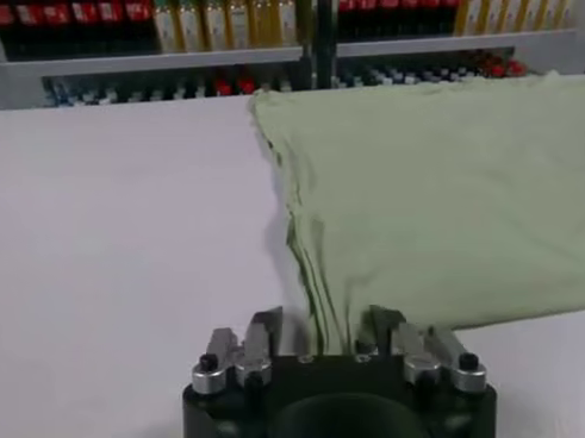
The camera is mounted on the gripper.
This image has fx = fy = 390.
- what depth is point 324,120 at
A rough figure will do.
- 501 mm
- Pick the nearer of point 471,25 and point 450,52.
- Point 471,25
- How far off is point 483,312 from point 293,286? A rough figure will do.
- 122 mm
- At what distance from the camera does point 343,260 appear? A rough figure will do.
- 282 mm
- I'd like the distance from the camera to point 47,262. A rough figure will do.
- 293 mm
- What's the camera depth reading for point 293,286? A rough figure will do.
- 268 mm
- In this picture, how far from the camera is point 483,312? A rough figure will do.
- 241 mm
